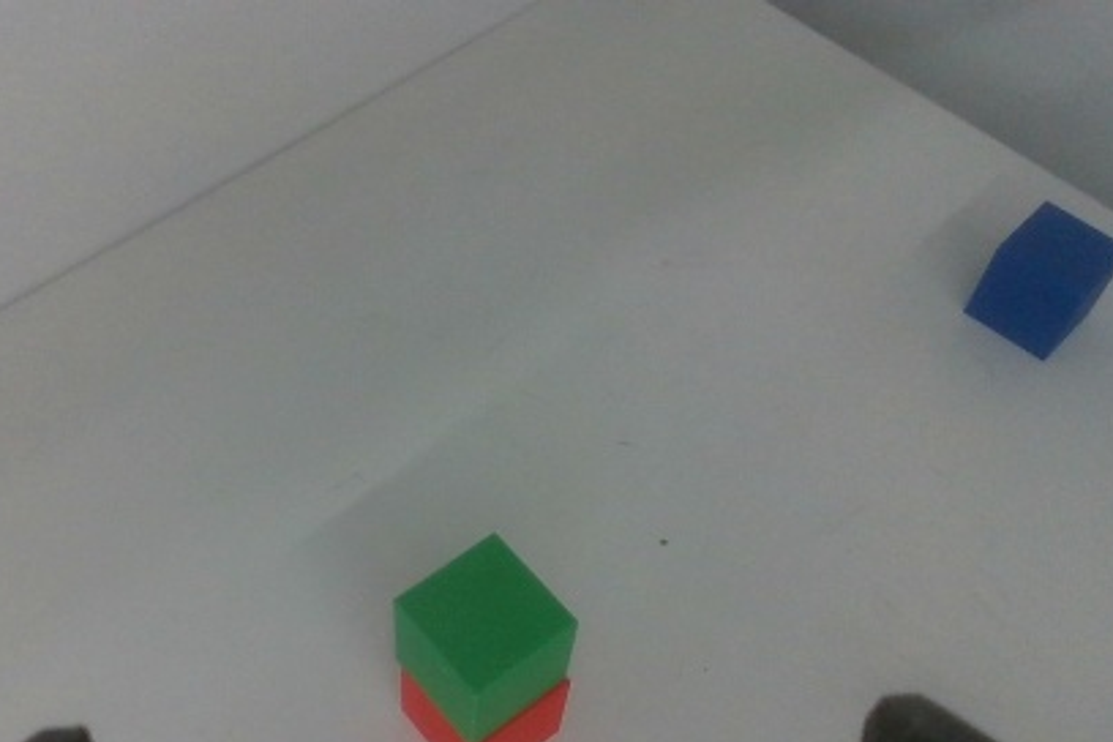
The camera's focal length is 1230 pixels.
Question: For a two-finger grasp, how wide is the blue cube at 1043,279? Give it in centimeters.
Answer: It measures about 5.4cm.

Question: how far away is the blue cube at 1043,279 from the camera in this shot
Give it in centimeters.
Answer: That's 62.7cm.

